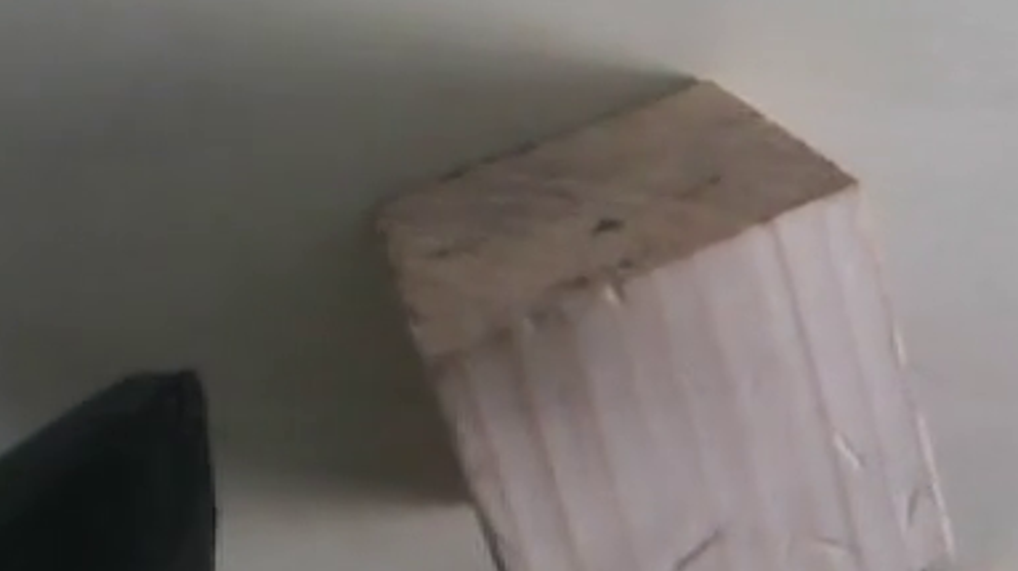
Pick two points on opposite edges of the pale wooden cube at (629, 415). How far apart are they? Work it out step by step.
Physical size ~ 4.9 cm
Opposite edges: (466, 477), (891, 318)
Size in pixels = sqrt((891 - 466)**2 + (477 - 318)**2) = 454 px
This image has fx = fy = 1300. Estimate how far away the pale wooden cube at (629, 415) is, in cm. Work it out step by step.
Distance from the camera = focal length * physical size / size in pixels = 1300 * 4.9 / 454 = 14.0 cm
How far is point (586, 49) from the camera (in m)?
0.18
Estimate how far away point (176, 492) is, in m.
0.11
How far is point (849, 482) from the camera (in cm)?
14.8
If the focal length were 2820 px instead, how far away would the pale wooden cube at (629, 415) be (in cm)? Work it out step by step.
Distance from the camera = focal length * physical size / size in pixels = 2820 * 4.9 / 454 = 30.4 cm
